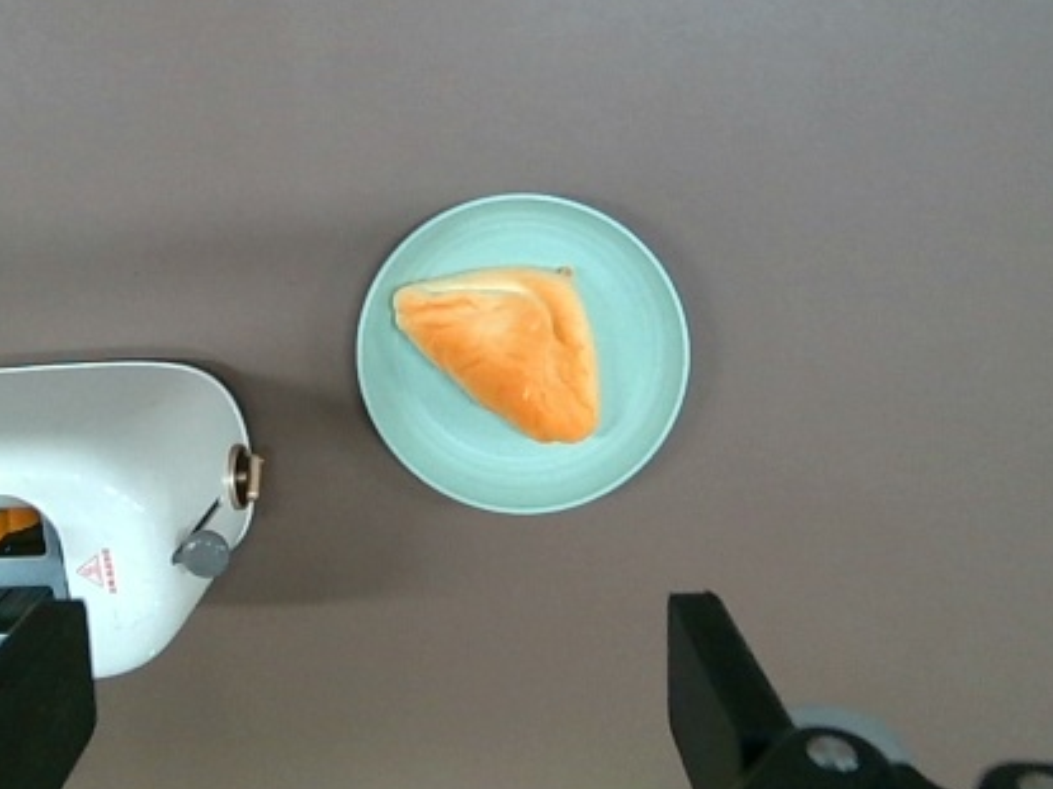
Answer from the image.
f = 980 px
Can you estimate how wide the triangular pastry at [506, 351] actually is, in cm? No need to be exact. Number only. 9
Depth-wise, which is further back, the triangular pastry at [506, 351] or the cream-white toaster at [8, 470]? triangular pastry
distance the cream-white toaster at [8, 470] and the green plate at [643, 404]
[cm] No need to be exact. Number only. 36
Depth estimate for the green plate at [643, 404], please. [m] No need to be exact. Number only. 0.60
